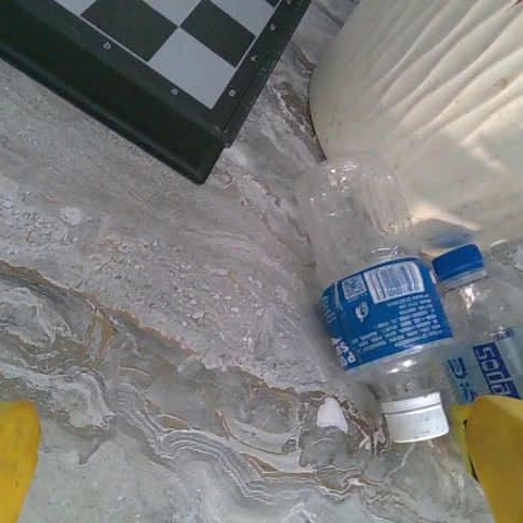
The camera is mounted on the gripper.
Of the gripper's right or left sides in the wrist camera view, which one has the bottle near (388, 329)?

right

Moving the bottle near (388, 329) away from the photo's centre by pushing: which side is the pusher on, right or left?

left

